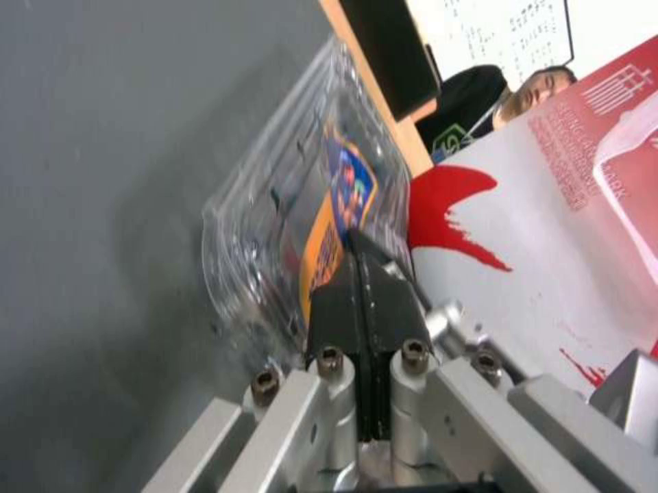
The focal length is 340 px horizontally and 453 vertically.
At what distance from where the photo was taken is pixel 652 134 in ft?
0.733

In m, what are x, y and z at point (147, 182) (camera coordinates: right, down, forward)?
(-0.057, -0.016, 0.105)

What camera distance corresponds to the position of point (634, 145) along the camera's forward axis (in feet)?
0.723

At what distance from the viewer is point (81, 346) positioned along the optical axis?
77mm

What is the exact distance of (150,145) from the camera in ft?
0.362

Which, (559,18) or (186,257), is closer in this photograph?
(186,257)

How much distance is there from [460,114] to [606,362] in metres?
1.642

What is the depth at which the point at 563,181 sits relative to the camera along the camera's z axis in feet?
0.870

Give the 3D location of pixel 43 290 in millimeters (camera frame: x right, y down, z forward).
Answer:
(-64, 7, 74)

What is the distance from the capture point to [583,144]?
0.892 ft

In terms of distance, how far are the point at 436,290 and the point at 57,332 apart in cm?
28.1

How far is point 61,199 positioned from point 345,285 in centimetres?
9.0

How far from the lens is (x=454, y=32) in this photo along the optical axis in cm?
238.7

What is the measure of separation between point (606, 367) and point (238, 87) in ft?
0.835

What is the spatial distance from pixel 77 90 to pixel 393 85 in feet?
1.660

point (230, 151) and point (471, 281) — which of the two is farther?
point (471, 281)

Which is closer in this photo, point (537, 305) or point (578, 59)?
point (537, 305)

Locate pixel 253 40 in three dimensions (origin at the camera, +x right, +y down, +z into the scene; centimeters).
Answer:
(-4.4, -9.2, 19.4)

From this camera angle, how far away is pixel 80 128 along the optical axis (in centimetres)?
9.2

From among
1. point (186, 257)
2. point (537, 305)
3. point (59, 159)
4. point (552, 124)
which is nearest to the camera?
point (59, 159)

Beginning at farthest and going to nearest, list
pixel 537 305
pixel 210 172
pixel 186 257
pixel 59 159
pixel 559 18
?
pixel 559 18 → pixel 537 305 → pixel 210 172 → pixel 186 257 → pixel 59 159

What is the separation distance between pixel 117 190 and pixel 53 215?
18 millimetres

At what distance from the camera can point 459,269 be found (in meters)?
0.292
